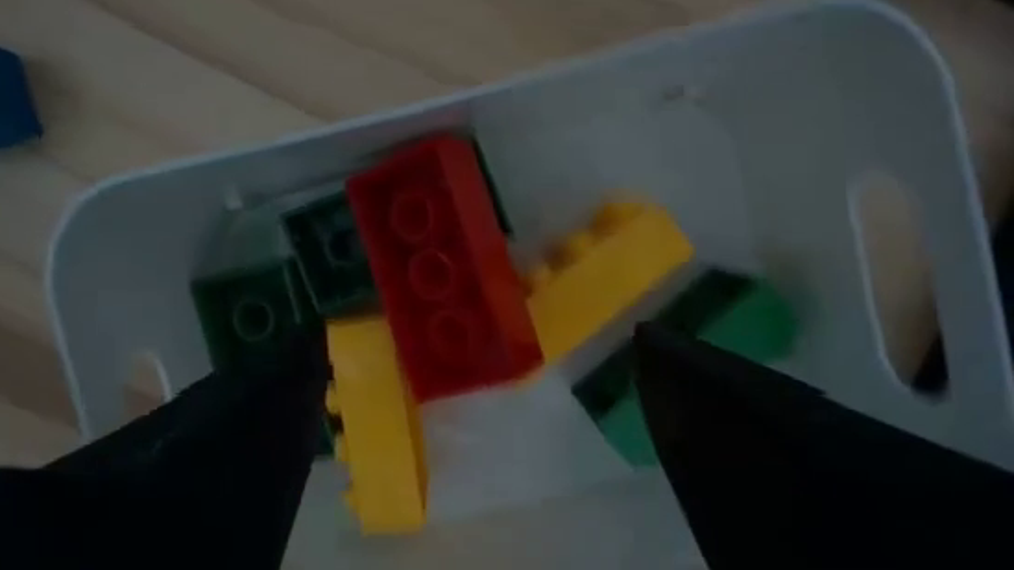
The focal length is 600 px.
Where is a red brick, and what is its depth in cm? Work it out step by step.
Location: (442, 268)
Endpoints: (377, 290), (507, 247)
Apparent size = sqrt((507 - 377)^2 + (290 - 247)^2) = 137 px
Physical size: about 3.7 cm
Distance from the camera = focal length * physical size / apparent size = 600 * 3.7 / 137 = 16.2 cm
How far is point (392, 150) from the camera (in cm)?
16.6
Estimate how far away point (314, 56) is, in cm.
20.4
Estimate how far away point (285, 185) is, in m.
0.178
